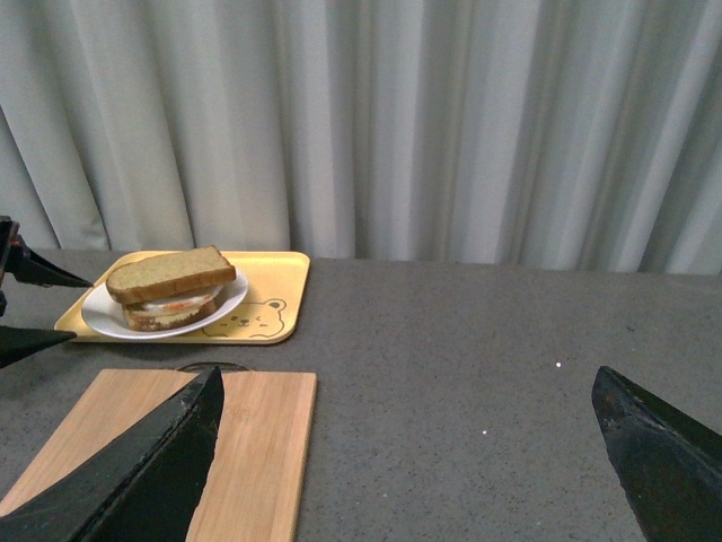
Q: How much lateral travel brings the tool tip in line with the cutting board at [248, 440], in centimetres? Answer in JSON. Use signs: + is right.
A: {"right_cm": -11.1}
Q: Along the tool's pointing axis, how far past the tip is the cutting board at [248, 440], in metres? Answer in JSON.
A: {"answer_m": 0.200}
